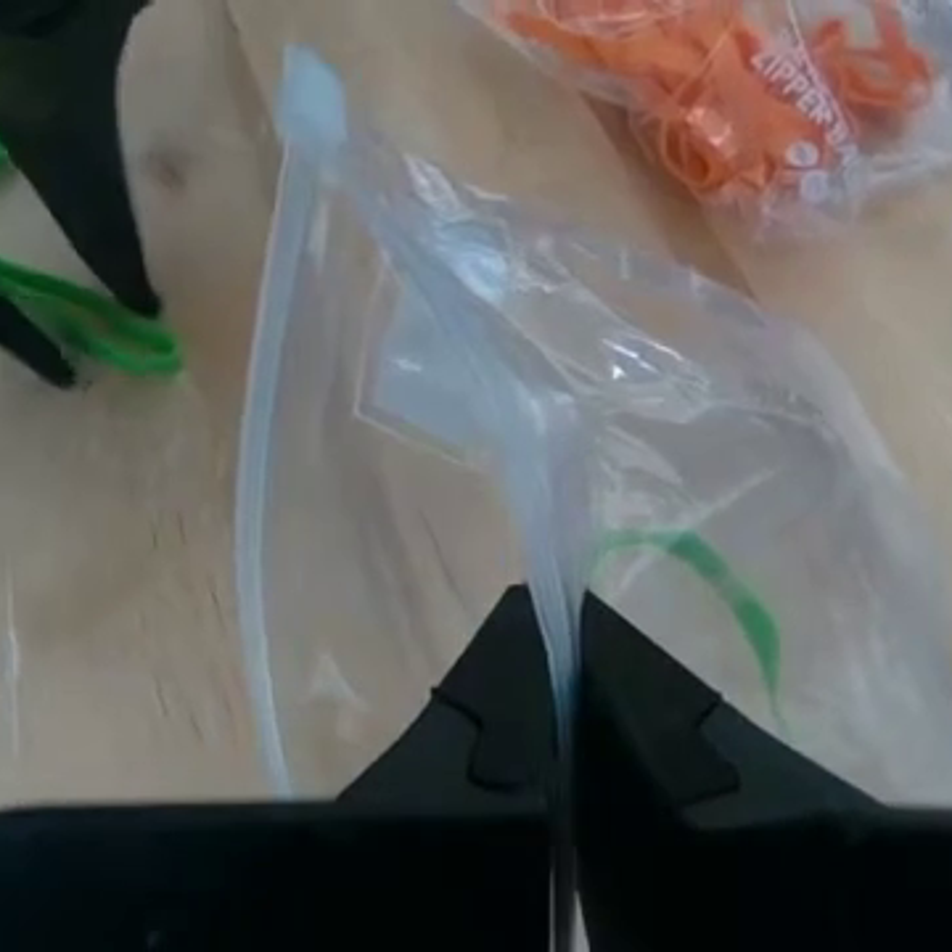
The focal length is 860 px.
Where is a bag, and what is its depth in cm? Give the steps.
Pixel: (498, 445)
Endpoints: (247, 422), (871, 428)
Size in pixels = sqrt((871 - 247)**2 + (428 - 422)**2) = 624 px
Actual size ~ 15.2 cm
Distance = focal length * actual size / size in pixels = 860 * 15.2 / 624 = 20.9 cm
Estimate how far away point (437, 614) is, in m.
0.188
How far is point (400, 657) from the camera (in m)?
0.184
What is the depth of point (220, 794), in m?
0.171
